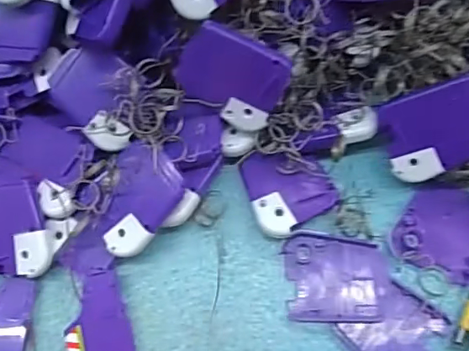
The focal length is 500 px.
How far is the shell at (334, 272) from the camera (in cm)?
30.4
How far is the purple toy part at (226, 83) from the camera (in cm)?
29.0
